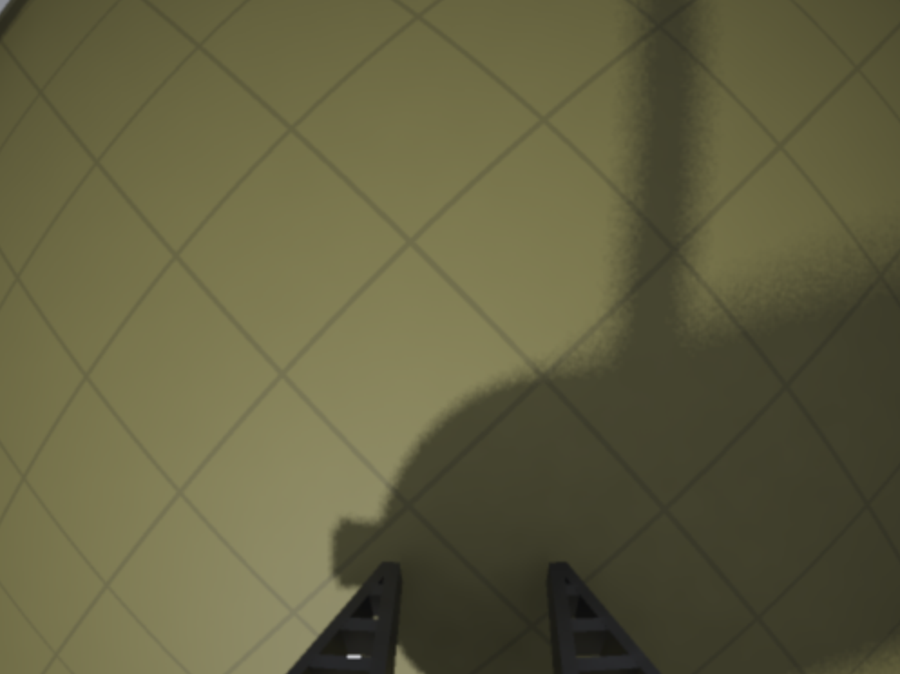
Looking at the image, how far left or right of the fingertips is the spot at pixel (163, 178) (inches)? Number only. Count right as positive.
-3.4
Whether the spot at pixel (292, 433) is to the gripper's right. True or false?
False
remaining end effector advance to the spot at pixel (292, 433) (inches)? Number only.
0.8
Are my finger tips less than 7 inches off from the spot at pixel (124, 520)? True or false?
True
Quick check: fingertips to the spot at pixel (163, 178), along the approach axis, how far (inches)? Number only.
2.3
